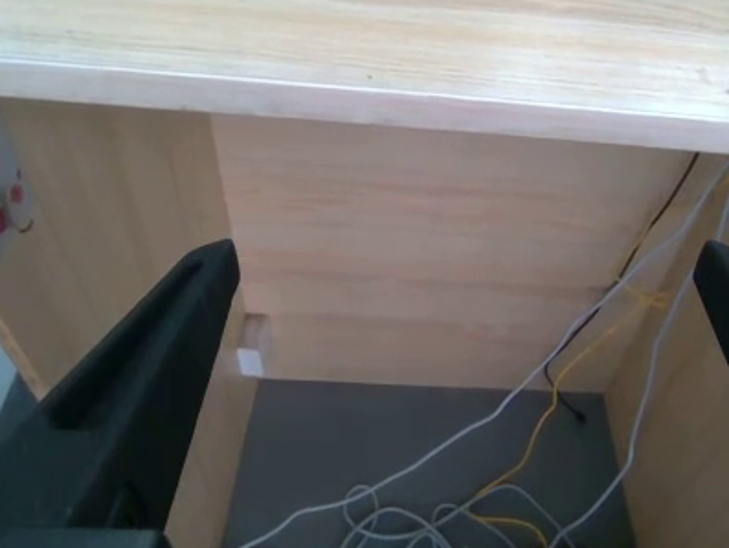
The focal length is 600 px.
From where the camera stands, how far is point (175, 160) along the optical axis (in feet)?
2.26

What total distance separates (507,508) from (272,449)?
0.44 metres

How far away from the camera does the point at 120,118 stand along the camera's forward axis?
55.6cm

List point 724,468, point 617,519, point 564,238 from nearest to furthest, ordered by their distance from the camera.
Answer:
point 724,468 < point 564,238 < point 617,519

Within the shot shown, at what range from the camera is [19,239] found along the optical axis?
431 millimetres

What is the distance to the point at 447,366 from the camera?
1.17 metres

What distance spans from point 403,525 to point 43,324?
75.6 centimetres

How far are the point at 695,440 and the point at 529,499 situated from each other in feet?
1.05

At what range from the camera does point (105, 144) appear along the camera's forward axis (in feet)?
1.75

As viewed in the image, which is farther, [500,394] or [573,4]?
[500,394]

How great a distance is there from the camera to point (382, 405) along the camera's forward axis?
3.828 ft

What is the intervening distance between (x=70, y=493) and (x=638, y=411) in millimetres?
1129

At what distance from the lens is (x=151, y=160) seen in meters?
0.63

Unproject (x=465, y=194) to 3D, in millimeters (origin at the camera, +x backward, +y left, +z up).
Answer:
(-861, -145, 114)

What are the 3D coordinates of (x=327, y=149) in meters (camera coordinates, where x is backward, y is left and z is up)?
(-0.822, 0.049, 0.166)

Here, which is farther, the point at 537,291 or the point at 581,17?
the point at 537,291

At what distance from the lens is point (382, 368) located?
1182 millimetres
